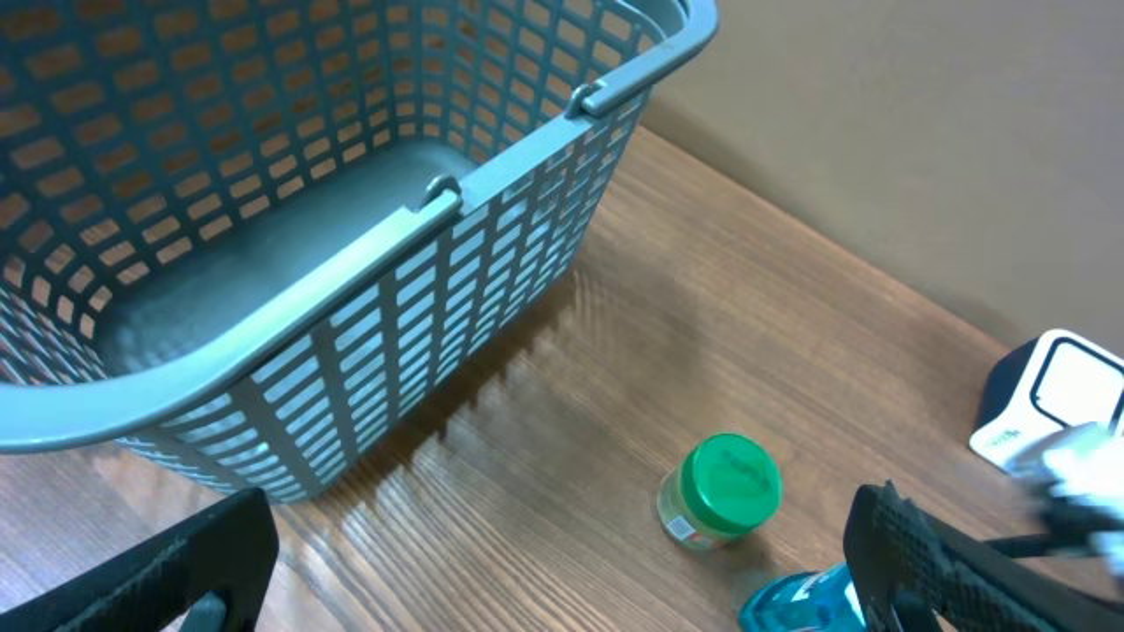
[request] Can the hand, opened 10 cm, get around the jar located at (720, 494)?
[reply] Yes
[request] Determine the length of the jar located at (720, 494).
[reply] Approx. 9.7 cm
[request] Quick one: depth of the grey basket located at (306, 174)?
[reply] Approx. 53.7 cm
